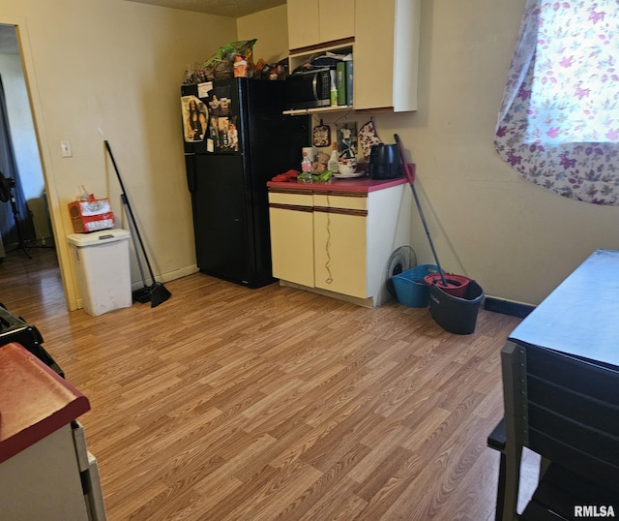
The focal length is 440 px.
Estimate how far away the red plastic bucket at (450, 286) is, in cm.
302.1
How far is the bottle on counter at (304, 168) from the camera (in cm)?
344.5
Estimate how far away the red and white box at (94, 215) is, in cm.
334.6
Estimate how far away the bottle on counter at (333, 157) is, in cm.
359.2
